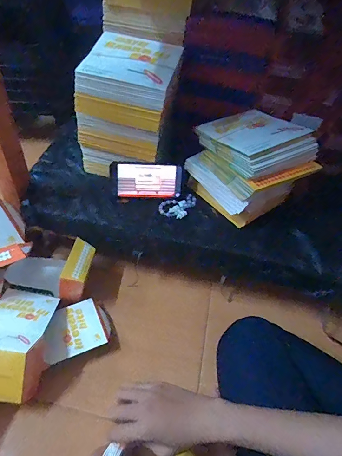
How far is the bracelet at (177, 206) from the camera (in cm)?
70.8
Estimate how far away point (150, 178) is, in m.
0.70
